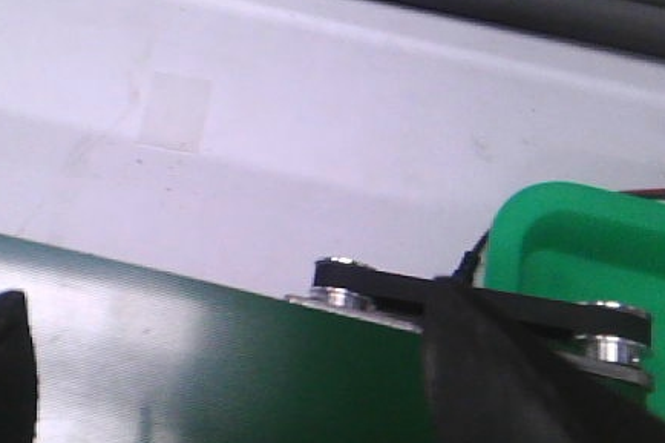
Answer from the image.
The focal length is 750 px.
For the arm to point straight at the belt seen at column 123, row 397, its up/down shift in the gripper's own frame is 10 centimetres down.
In the left-right direction, the green bin seen at column 627, row 246 is displaced from the claw by 17 centimetres to the right.
The gripper-frame move from the fingertips to the black roller bracket seen at column 474, row 298 is 3 centimetres to the right, 1 centimetre up and 1 centimetre back.
The sideways correction needed to align the end effector with the belt seen at column 123, row 397 is 4 centimetres to the left.
